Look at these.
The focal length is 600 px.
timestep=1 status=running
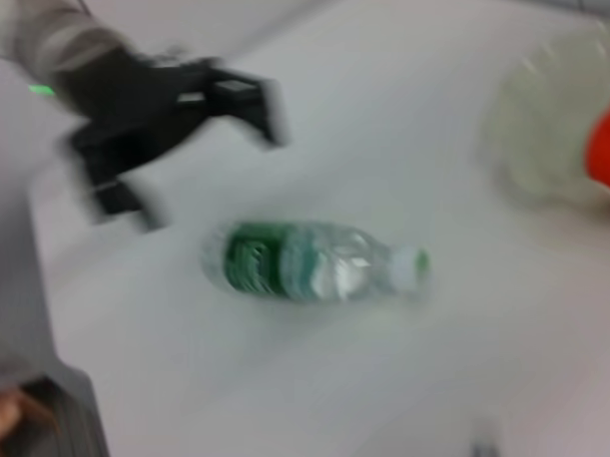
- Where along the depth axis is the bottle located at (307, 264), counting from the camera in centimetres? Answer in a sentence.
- The camera is separated from the bottle located at (307, 264) by 42.8 centimetres.
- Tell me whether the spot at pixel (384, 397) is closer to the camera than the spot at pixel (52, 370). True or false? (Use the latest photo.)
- true
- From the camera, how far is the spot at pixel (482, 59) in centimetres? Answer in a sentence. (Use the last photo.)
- The camera's distance to the spot at pixel (482, 59) comes out to 62.2 centimetres.
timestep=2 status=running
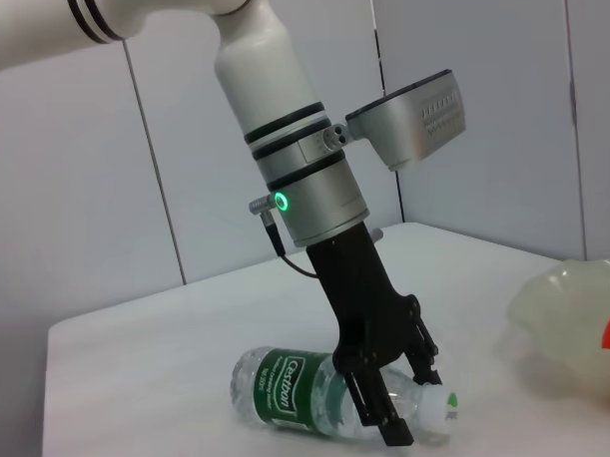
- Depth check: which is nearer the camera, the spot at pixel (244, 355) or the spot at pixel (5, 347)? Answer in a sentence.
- Between the spot at pixel (244, 355) and the spot at pixel (5, 347), the one that comes first in depth is the spot at pixel (244, 355).
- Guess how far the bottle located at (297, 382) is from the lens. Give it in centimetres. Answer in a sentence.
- The camera is separated from the bottle located at (297, 382) by 45.3 centimetres.
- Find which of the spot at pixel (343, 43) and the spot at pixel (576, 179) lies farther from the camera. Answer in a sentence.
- When the spot at pixel (343, 43) and the spot at pixel (576, 179) are compared by camera distance, the farther is the spot at pixel (343, 43).
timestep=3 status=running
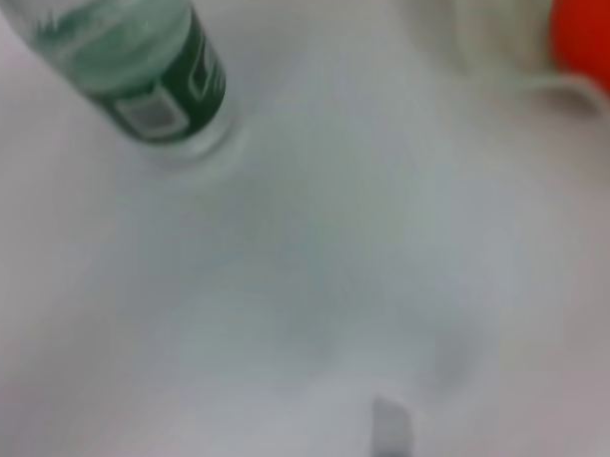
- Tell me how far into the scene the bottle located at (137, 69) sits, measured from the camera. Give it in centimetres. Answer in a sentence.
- The camera sees the bottle located at (137, 69) at a depth of 21.9 centimetres.
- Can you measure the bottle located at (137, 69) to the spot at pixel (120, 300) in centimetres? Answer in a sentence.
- The actual distance between the bottle located at (137, 69) and the spot at pixel (120, 300) is close to 11.7 centimetres.
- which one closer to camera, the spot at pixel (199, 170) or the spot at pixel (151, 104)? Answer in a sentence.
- Measured from the camera, the closer of the spot at pixel (199, 170) and the spot at pixel (151, 104) is the spot at pixel (151, 104).
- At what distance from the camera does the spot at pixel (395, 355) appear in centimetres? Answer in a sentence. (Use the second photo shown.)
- By my estimate, the spot at pixel (395, 355) is 39.9 centimetres from the camera.
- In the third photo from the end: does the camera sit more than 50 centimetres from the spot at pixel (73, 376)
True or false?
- true
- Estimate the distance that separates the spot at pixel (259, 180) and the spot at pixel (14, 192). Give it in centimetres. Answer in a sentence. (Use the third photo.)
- The spot at pixel (259, 180) and the spot at pixel (14, 192) sit about 12.4 centimetres from each other.
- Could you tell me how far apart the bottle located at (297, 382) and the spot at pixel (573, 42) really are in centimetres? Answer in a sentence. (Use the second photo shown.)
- The bottle located at (297, 382) and the spot at pixel (573, 42) are 47.0 centimetres apart.
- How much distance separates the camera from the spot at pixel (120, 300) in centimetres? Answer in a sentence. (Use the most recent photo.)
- The camera sees the spot at pixel (120, 300) at a depth of 28.7 centimetres.
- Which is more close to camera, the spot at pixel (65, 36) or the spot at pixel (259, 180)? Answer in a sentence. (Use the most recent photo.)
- Of the two, the spot at pixel (65, 36) and the spot at pixel (259, 180), the one nearest the camera is the spot at pixel (65, 36).
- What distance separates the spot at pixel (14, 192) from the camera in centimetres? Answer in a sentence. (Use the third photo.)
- Along the camera's viewing axis, the spot at pixel (14, 192) is 31.0 centimetres out.
